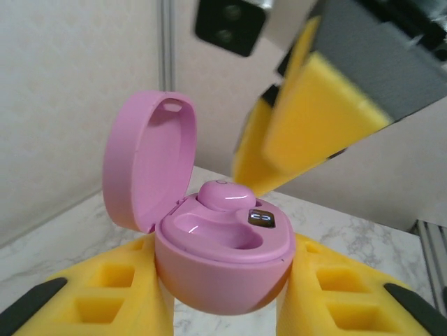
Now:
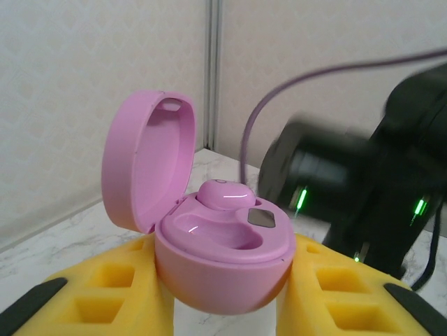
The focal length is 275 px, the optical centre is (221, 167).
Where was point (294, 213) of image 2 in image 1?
hidden
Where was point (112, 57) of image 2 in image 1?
[53, 61]
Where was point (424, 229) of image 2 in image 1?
[379, 222]
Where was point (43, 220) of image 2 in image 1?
out of view
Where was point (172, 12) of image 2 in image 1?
[120, 13]
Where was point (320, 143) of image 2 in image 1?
moved
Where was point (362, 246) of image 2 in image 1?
hidden
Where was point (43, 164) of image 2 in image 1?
out of view
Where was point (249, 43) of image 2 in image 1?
[204, 47]
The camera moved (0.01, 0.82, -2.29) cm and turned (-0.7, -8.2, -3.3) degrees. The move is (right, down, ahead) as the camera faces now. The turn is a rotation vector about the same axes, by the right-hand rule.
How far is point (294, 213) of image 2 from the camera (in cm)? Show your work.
In image 1: hidden, so can't triangulate
Estimated depth ≈ 17.5 cm
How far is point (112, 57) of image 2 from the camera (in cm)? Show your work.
In image 1: (53, 61)
Lens distortion: small
Corrected for the turn = (53, 61) rotated by (0.7, 8.2, 3.3) degrees = (108, 57)
Disparity in x = 108 − 112 = -4 px, too small to triangulate
Estimated depth ≈ 56.6 cm
